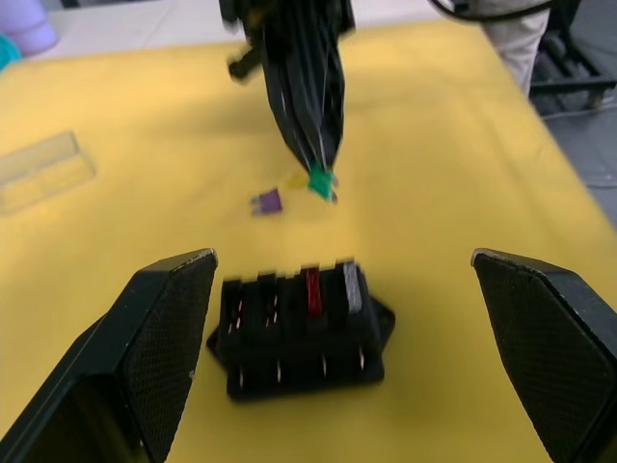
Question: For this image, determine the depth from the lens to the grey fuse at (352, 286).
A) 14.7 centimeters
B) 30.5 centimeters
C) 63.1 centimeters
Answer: A)

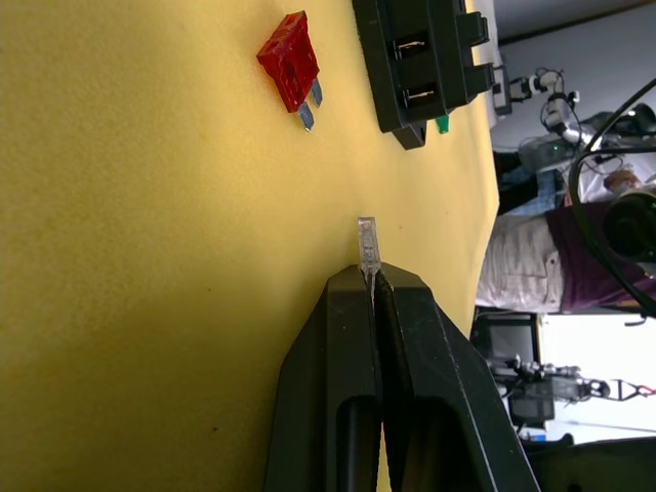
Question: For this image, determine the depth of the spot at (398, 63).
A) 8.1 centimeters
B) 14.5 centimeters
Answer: B)

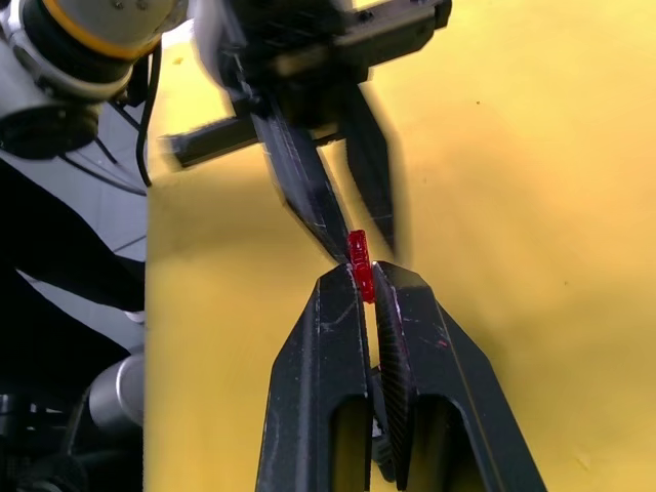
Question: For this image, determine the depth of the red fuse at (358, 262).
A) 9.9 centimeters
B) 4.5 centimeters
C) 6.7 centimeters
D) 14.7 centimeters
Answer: A)

